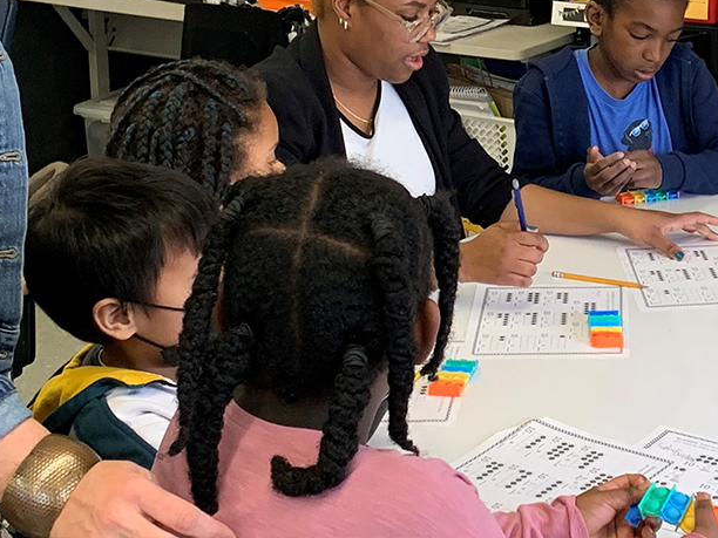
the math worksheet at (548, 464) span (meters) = 0.272
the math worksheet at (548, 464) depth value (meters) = 2.406
